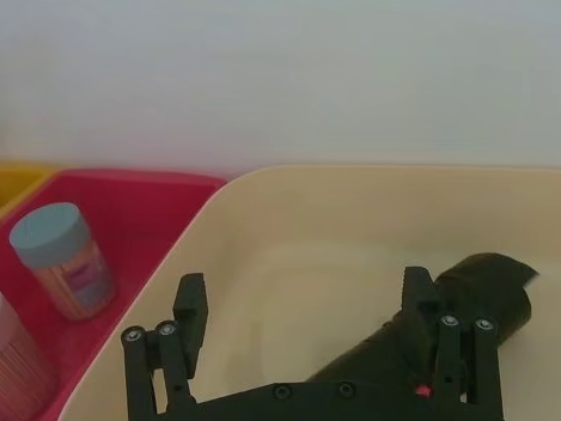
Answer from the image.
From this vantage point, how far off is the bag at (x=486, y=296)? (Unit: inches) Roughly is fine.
Estimated at 11 in.
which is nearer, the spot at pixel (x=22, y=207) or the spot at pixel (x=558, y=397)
The closer one is the spot at pixel (x=558, y=397).
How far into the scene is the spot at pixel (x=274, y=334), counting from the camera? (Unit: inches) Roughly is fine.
Roughly 13 in.
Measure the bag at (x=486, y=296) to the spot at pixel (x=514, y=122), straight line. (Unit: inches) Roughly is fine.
It's about 4 in.
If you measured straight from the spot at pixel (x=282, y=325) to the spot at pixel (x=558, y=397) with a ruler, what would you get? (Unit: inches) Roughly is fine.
Approximately 7 in.
